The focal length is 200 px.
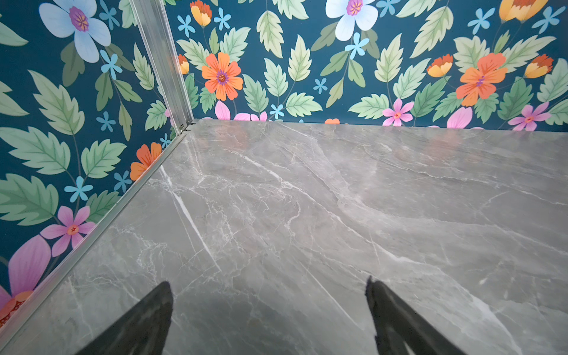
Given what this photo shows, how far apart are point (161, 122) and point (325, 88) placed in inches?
14.11

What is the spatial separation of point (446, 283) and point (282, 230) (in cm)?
15.7

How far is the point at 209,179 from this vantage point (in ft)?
0.959

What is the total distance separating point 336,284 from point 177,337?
14.2cm

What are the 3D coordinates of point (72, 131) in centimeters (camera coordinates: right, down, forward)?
(-27.0, -6.2, 26.6)

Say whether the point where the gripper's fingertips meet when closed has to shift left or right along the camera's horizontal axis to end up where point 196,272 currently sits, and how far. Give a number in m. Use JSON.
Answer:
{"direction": "left", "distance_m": 0.073}

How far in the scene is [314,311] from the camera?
0.165 m

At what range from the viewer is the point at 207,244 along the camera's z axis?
21.4 cm

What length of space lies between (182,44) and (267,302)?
0.450 metres

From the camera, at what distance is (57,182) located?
254mm

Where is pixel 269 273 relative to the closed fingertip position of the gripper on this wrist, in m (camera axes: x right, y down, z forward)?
(-0.003, 0.033, 0.095)

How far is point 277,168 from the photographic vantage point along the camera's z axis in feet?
1.004

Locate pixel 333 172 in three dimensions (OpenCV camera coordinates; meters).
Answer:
(0.090, -0.010, 0.296)

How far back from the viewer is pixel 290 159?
1.063 feet

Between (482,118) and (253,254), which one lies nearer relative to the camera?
(253,254)

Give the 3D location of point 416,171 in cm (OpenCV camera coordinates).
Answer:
(21.4, -1.2, 29.2)

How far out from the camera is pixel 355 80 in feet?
1.286

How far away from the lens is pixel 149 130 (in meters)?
0.401

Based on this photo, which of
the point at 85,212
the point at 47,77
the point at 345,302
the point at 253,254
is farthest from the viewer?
the point at 85,212

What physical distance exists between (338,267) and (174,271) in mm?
159

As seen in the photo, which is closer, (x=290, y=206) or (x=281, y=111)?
(x=290, y=206)

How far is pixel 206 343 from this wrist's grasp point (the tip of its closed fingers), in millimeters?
101

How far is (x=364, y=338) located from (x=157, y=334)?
0.499 feet

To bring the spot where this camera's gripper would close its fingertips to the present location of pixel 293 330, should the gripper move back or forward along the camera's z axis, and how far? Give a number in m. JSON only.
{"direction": "forward", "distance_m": 0.062}

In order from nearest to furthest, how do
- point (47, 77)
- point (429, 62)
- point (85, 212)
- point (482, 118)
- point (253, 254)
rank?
point (253, 254)
point (47, 77)
point (85, 212)
point (429, 62)
point (482, 118)

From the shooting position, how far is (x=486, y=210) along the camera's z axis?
23.6cm

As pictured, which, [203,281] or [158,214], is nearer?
[203,281]
